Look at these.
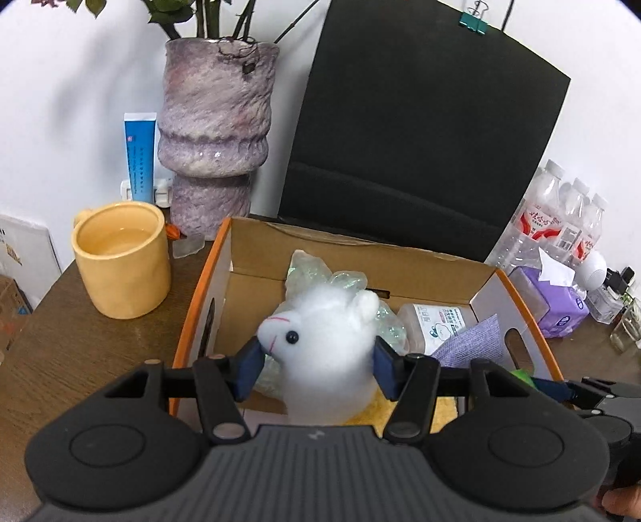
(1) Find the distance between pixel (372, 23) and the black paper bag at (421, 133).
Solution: 0.114m.
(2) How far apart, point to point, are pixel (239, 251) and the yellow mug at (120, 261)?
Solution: 0.128m.
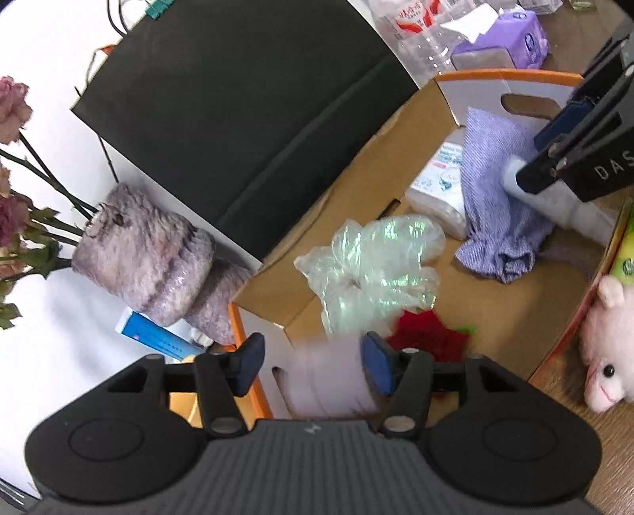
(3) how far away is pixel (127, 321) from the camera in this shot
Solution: 0.337m.
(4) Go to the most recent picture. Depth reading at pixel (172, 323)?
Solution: 0.320m.
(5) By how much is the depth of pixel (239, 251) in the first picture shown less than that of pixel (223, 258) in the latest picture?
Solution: 0.103m.
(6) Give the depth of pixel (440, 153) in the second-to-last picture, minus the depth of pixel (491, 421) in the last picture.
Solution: 0.207m.
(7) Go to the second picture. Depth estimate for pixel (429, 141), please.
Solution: 0.287m.
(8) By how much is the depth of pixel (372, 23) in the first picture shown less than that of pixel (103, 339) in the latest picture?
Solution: 0.252m.
